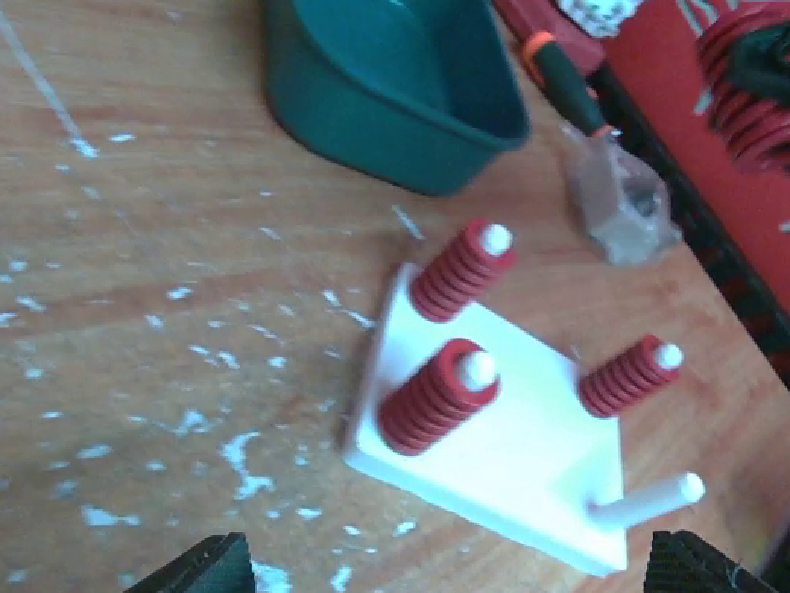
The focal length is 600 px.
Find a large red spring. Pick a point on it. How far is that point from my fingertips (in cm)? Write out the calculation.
Where the fingertips would meet: at (449, 560), depth ≈ 9.5 cm
Large red spring: at (456, 383), depth ≈ 22.1 cm
Ahead = object depth − fingertip depth = 22.1 − 9.5 = 12.6 cm
Right of the fingertips ≈ 0.4 cm
Down from the fingertips ≈ -2.2 cm
Straight-line distance = √(ahead² + right² + down²) = √(12.6² + 0.4² + (-2.2)²) = 12.8 cm
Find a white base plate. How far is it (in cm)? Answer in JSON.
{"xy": [520, 470], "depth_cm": 29.3}
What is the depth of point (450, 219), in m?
0.392
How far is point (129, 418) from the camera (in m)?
0.212
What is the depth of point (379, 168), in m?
0.351
